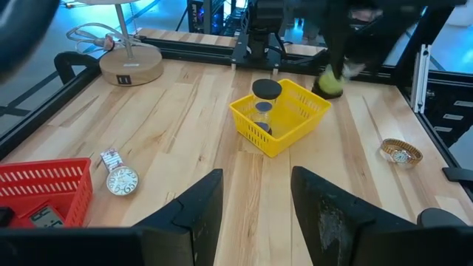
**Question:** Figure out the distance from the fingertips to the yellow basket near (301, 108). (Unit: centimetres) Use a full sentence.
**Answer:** The yellow basket near (301, 108) is located 38.4 centimeters from the end effector's fingertips.

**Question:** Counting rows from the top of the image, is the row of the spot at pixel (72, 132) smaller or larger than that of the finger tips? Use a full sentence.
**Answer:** The row number is smaller for the spot at pixel (72, 132).

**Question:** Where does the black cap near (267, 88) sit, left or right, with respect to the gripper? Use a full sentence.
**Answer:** The black cap near (267, 88) is positioned to the gripper's right.

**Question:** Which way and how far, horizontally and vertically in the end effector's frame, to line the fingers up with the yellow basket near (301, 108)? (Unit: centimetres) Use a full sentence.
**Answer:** To line the gripper up with the yellow basket near (301, 108) in its own frame, it should move 11.2 centimeters to the right and 5.5 centimeters down.

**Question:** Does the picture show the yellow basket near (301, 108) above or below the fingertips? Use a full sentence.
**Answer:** The yellow basket near (301, 108) appears above the fingertips in the picture.

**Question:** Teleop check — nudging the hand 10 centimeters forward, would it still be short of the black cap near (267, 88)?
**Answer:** Yes

